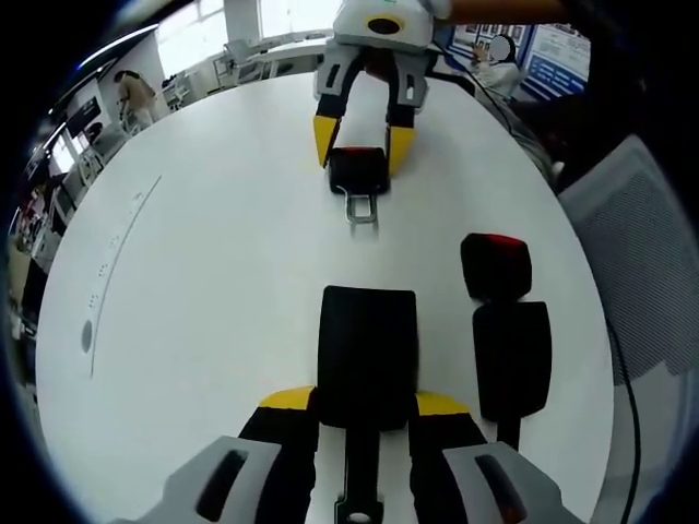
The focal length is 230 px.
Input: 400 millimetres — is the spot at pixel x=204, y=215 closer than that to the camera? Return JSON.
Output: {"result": true}
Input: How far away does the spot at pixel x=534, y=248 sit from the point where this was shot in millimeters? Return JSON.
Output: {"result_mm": 177}
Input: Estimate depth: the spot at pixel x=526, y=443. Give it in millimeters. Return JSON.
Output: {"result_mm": 105}
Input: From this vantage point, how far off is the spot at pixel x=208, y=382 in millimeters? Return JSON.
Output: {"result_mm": 121}
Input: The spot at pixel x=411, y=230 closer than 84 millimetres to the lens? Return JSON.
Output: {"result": false}
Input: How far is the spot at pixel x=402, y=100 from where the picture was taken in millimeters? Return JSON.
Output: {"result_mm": 158}
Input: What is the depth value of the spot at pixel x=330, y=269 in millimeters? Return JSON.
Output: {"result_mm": 160}
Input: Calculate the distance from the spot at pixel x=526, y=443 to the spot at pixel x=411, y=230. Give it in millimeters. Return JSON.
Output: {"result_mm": 195}
